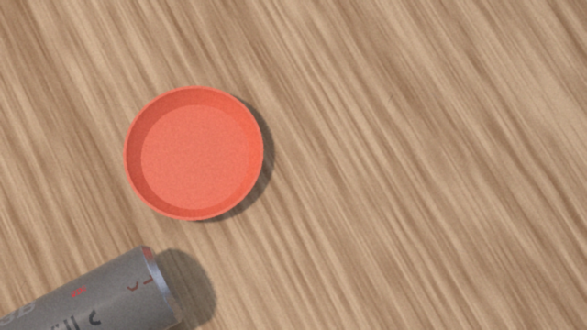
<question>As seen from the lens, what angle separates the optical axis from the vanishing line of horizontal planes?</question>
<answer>75 deg</answer>
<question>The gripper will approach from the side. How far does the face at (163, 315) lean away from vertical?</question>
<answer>36 deg</answer>
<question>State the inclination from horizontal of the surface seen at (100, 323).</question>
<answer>20 deg</answer>
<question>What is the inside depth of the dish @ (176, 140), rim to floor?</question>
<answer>0.01 metres</answer>
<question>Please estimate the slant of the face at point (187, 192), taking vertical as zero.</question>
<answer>90 deg</answer>
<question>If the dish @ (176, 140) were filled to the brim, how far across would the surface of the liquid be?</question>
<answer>0.09 metres</answer>
